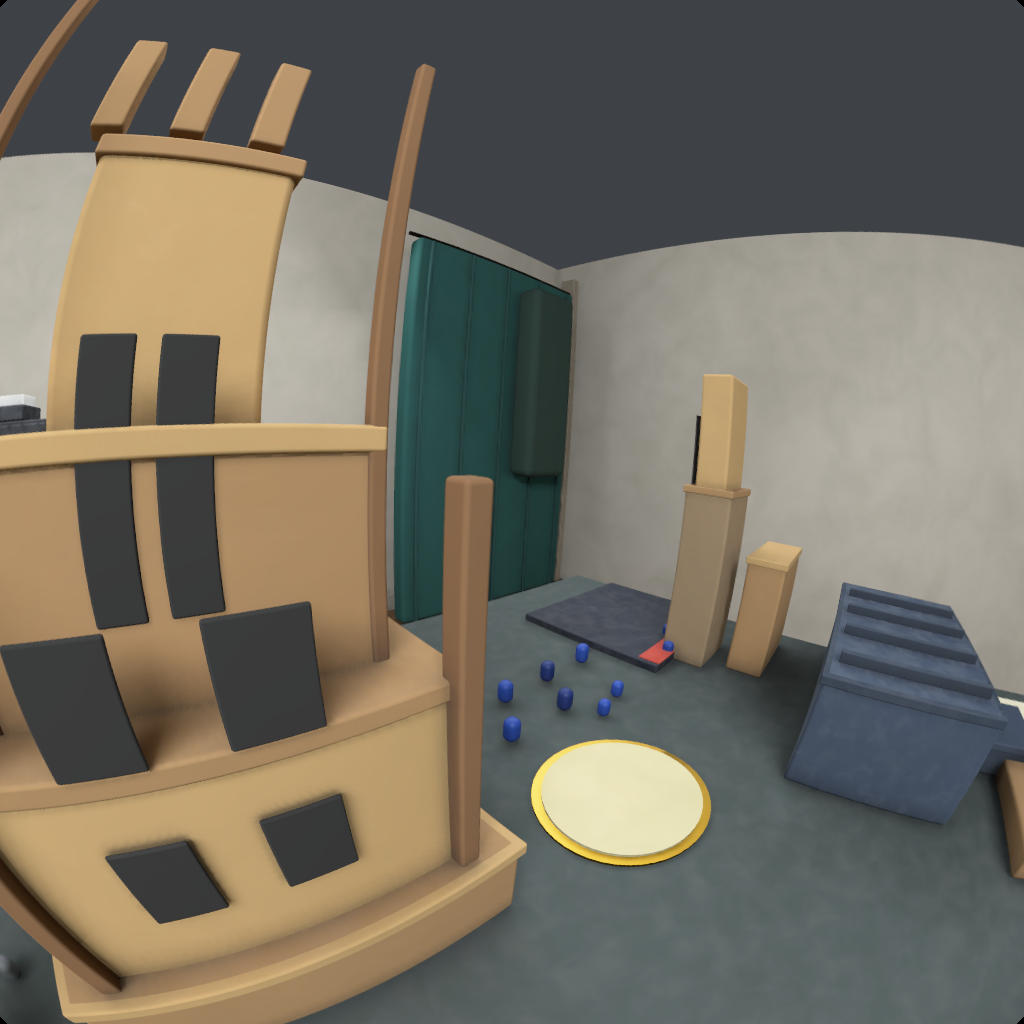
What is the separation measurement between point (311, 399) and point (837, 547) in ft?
11.609

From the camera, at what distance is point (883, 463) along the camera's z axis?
204.0cm

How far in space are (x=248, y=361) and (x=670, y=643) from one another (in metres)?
1.066

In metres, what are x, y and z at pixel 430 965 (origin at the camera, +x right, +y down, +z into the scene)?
(-0.087, 0.481, 0.272)

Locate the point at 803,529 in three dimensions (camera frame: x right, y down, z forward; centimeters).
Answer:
(198.0, 11.9, 248.4)

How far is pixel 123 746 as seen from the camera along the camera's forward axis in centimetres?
12.8

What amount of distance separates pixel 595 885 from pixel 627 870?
0.167ft

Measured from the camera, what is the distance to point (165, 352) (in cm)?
16.7

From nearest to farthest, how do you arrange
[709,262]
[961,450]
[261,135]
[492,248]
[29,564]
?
[29,564] → [261,135] → [961,450] → [709,262] → [492,248]

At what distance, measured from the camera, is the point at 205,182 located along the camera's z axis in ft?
0.598

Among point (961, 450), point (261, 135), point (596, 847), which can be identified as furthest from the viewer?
point (961, 450)

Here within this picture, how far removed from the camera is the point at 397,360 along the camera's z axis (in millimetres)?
2814

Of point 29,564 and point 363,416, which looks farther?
point 363,416

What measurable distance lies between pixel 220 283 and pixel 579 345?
3.823 meters

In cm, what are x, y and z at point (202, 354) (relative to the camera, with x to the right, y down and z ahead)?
(-16.8, -8.6, 18.3)

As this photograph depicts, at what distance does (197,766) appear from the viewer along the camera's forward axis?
159mm

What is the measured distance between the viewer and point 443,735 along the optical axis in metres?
0.289

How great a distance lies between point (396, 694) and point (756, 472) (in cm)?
306.0

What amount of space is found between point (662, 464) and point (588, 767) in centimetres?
293.2

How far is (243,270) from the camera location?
0.224 meters

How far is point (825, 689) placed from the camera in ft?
1.682

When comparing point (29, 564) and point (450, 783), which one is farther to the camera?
point (450, 783)

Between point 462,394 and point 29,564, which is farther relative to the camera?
point 462,394
